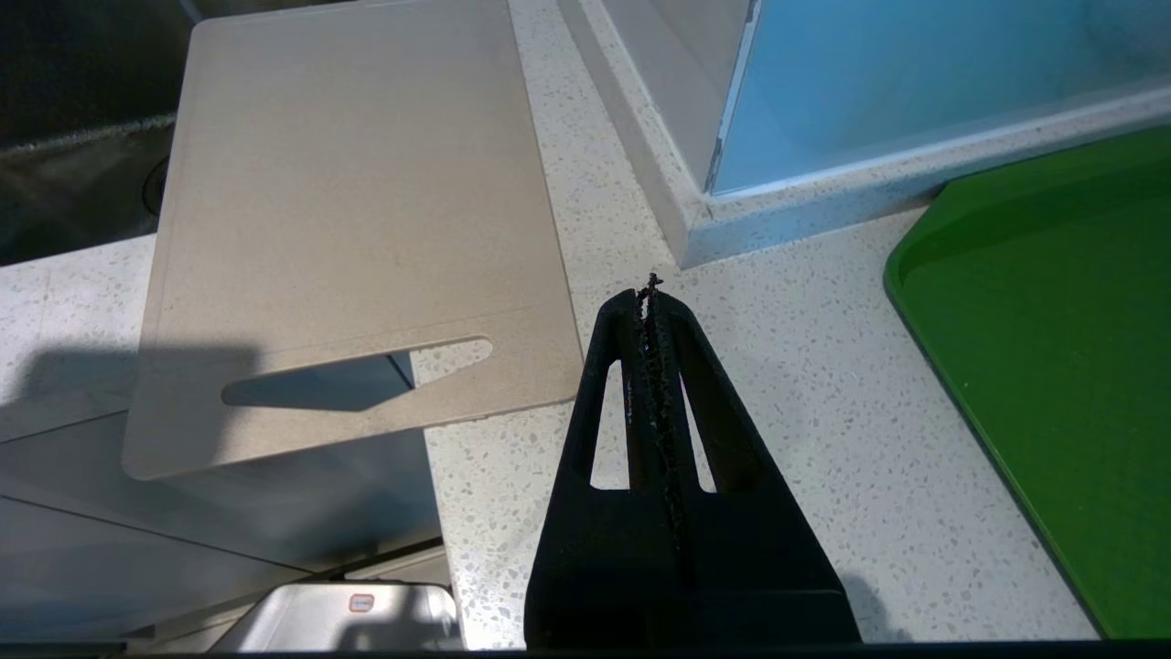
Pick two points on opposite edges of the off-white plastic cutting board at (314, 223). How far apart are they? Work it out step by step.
True span ≈ 26.7 cm
Opposite edges: (154, 254), (543, 181)
Span in pixels = √((543 - 154)² + (254 - 181)²) = 396 px
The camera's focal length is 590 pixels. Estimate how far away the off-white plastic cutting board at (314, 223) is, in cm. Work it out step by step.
Distance from the camera = focal length · true span / span in pixels = 590 · 26.7 / 396 = 39.8 cm
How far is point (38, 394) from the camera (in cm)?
35.8
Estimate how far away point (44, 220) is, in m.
0.731
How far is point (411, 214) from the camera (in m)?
0.398
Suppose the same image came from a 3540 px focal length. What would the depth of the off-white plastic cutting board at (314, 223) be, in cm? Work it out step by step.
Distance from the camera = focal length · true span / span in pixels = 3540 · 26.7 / 396 = 238.7 cm
